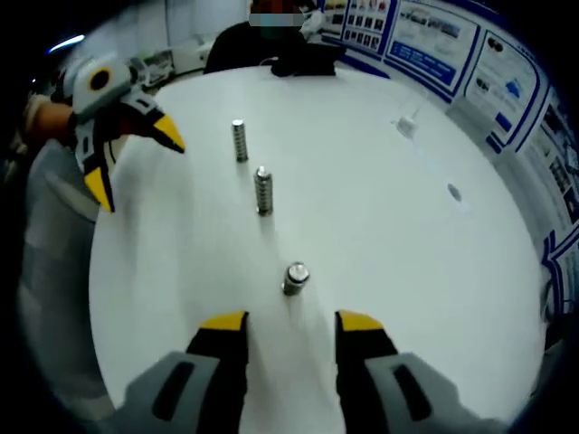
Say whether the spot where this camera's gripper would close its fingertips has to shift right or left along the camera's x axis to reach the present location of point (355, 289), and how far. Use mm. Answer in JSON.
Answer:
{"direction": "right", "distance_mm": 54}

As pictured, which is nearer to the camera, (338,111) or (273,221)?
(273,221)

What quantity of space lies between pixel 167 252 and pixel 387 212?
9.89 inches

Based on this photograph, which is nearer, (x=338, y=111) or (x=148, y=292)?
(x=148, y=292)

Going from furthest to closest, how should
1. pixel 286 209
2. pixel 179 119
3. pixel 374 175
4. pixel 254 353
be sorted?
pixel 179 119 > pixel 374 175 > pixel 286 209 > pixel 254 353

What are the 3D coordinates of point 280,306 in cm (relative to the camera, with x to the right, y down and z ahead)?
(-1.0, 7.0, 15.0)

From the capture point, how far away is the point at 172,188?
0.661 ft

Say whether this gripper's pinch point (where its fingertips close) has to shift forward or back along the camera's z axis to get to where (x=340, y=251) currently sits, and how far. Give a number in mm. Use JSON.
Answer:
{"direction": "forward", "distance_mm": 56}

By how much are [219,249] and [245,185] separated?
0.081 metres

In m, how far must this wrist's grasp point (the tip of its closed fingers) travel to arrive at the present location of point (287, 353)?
0.045

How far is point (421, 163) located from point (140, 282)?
452mm

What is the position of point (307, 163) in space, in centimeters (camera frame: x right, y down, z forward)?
(1.9, -7.9, 24.0)

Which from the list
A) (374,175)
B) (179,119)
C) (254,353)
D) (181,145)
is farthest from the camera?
(179,119)

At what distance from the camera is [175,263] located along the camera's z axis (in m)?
0.156

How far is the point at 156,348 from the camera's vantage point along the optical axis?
0.365 ft

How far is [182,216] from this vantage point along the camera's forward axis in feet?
0.601

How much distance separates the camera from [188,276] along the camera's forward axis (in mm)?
153

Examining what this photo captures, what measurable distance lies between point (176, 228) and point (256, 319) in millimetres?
124

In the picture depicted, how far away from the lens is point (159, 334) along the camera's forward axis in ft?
0.391

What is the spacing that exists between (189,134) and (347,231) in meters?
0.289

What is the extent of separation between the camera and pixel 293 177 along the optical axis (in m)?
0.224

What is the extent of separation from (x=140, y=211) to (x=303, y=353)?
0.777 ft

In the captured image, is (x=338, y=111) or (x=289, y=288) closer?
(x=289, y=288)

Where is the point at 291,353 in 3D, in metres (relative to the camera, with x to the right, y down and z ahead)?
(-0.001, 0.107, 0.129)

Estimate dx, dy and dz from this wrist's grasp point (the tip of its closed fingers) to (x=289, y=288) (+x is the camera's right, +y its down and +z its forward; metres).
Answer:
(-0.007, -0.012, 0.012)

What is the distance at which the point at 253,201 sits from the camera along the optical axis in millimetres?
202

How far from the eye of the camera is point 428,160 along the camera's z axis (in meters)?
0.295
